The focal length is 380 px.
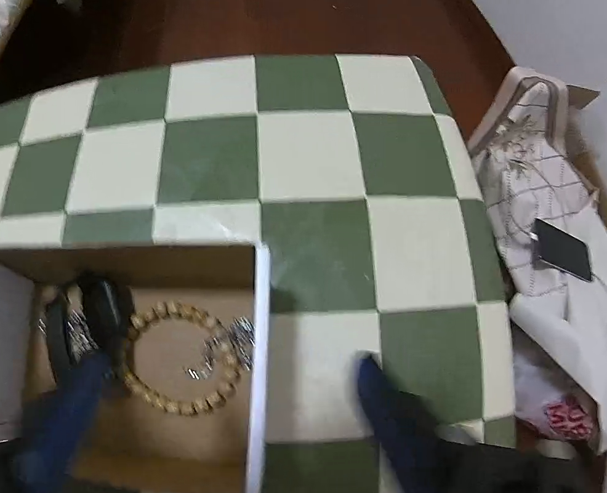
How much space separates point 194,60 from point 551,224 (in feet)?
3.018

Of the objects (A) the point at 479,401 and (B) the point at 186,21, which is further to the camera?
(B) the point at 186,21

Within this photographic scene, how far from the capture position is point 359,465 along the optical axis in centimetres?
21.0

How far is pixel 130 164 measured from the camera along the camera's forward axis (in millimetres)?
272

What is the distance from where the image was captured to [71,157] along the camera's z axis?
27.2cm

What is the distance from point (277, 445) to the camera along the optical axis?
0.211 meters

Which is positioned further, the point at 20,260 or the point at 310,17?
the point at 310,17

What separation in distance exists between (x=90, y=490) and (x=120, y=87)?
33.9cm

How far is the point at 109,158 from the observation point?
0.273 m

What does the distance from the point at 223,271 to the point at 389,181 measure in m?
0.144

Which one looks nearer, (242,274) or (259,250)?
(259,250)

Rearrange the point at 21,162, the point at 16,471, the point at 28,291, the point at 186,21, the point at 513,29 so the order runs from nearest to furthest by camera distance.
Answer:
the point at 16,471 → the point at 28,291 → the point at 21,162 → the point at 513,29 → the point at 186,21

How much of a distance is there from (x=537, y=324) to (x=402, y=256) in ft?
1.300

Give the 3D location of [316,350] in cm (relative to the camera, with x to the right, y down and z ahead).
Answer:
(1.0, 6.5, 23.4)

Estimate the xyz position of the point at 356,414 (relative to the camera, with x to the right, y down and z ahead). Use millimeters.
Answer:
(37, 104, 221)

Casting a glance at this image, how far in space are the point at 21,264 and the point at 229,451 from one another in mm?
179

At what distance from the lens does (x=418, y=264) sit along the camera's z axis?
0.258 meters

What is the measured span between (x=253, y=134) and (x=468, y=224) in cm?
17.9

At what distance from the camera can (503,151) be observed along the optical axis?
1.921ft

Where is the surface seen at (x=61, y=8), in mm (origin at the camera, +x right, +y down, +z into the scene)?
(-862, -938, 1019)

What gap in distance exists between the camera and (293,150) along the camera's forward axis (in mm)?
283

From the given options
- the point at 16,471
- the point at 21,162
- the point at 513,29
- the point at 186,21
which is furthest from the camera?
the point at 186,21

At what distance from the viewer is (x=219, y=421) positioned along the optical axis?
0.212 meters
